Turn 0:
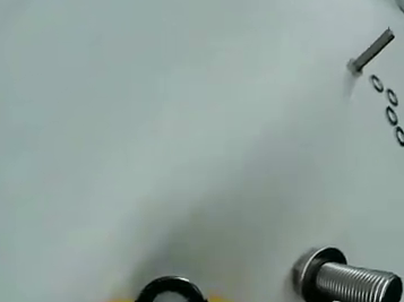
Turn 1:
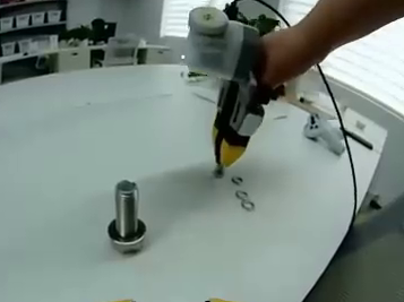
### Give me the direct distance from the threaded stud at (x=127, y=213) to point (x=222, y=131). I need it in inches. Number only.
7.2

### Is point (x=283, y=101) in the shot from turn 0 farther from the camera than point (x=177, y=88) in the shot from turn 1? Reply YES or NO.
NO.

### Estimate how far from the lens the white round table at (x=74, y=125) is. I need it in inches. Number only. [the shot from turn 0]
5.3

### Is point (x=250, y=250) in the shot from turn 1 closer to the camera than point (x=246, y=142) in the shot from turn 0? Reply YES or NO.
NO.

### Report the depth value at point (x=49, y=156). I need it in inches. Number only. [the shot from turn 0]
4.9

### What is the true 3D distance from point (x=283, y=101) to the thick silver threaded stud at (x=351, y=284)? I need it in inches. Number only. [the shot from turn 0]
4.7

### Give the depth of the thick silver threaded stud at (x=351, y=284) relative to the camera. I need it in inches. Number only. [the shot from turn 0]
3.2

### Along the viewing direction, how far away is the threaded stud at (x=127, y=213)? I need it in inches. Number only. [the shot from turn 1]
7.3

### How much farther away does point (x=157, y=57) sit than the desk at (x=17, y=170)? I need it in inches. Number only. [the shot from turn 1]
111.8

